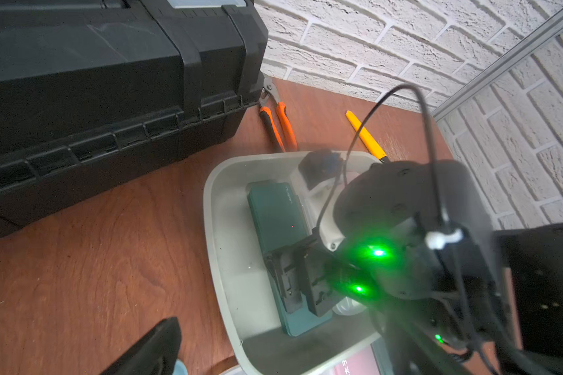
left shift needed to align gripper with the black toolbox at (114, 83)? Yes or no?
Yes

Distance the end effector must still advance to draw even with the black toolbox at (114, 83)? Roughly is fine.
Still 0.13 m.

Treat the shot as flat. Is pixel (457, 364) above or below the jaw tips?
In the shot, pixel (457, 364) is below the jaw tips.

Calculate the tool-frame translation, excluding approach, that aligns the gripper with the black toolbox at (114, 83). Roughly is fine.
You'd move 0.13 m left and 0.09 m up.

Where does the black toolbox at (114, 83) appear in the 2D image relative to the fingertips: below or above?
The black toolbox at (114, 83) appears above the fingertips in the 2D image.

